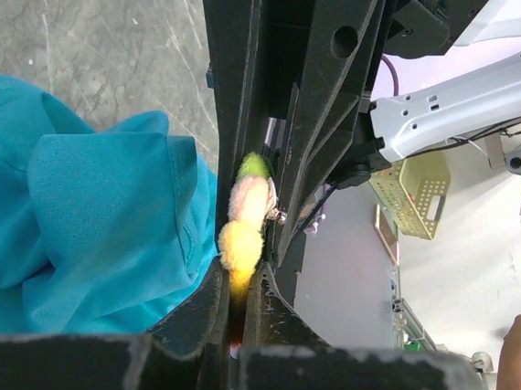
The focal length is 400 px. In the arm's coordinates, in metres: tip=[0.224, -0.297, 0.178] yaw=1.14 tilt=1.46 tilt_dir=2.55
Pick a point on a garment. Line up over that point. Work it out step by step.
Garment: pixel (46, 216)
Spot straight below the gripper: (78, 312)
Offset right in the image: about -0.046 m
Offset up in the image: about 0.025 m
Image right, in the arm's axes = (cos(yaw), sin(yaw)) = (cos(1.14), sin(1.14)) = (0.418, 0.909)
Image up, in the arm's axes = (-sin(yaw), cos(yaw)) = (-0.909, 0.418)
Move = offset right * image right + offset up * image up = -0.046 * (0.418, 0.909) + 0.025 * (-0.909, 0.418) = (-0.042, -0.031) m
New position = tip + move = (0.224, -0.297) + (-0.042, -0.031) = (0.182, -0.328) m
Length of the move = sqrt((-0.042)^2 + (-0.031)^2) = 0.052 m
Lined up already (within 0.02 m)? 0.052 >= 0.02, so no
